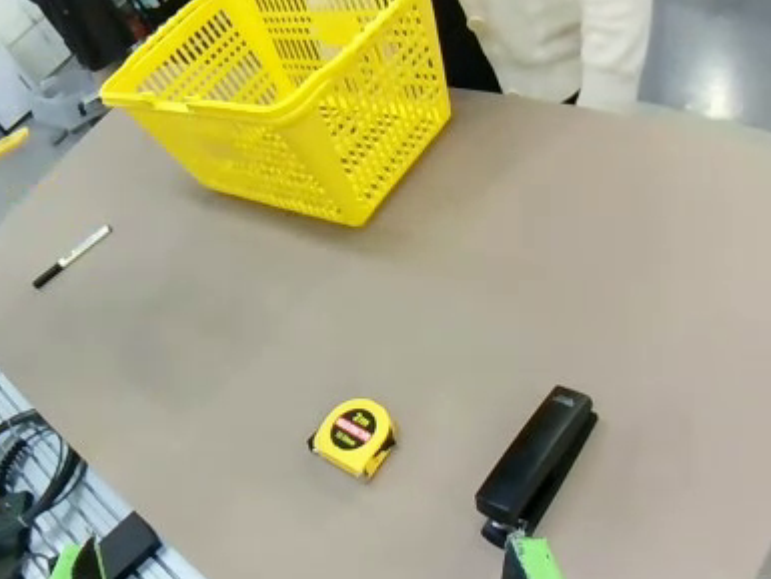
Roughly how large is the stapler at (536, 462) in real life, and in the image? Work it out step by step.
Physical size ~ 12.1 cm
Endpoints: (486, 539), (583, 394)
Size in pixels = sqrt((583 - 486)**2 + (539 - 394)**2) = 174 px
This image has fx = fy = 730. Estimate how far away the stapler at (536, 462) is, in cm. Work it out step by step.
Distance = focal length * physical size / size in pixels = 730 * 12.1 / 174 = 50.8 cm
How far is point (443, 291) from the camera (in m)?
0.645
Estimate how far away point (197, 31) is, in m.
0.870
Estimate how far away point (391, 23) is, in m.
0.631
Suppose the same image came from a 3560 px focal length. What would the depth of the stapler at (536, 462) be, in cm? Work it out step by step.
Distance = focal length * physical size / size in pixels = 3560 * 12.1 / 174 = 247.6 cm
